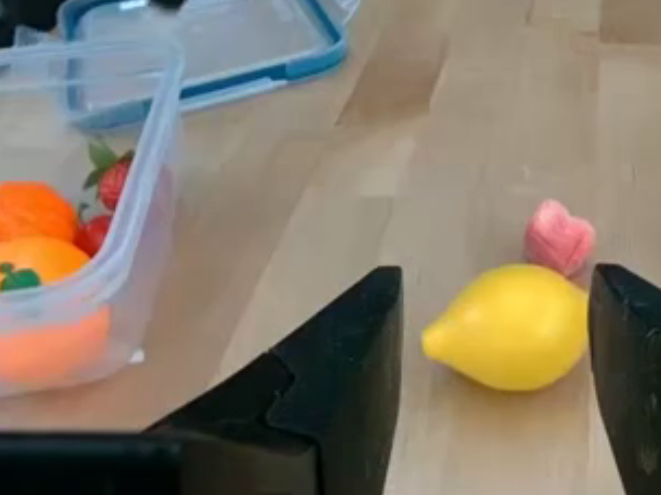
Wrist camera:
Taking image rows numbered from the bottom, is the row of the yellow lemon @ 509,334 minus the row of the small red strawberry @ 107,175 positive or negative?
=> Negative.
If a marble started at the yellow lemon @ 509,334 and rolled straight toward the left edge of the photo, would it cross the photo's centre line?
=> Yes.
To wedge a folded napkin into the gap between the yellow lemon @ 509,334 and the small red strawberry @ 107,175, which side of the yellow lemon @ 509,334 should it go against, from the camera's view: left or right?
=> Left.
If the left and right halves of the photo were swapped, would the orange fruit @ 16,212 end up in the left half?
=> No.
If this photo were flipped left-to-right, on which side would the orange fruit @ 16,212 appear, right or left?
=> Right.
